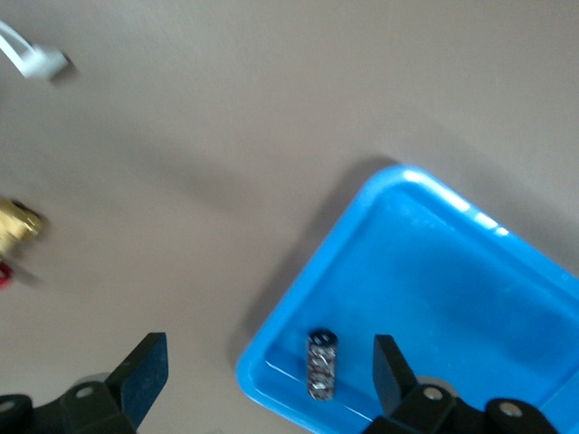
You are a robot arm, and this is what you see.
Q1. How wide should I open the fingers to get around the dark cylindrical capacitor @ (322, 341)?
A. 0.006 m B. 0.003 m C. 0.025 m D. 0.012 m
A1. C. 0.025 m

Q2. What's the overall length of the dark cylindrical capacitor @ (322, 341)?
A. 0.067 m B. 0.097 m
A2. A. 0.067 m

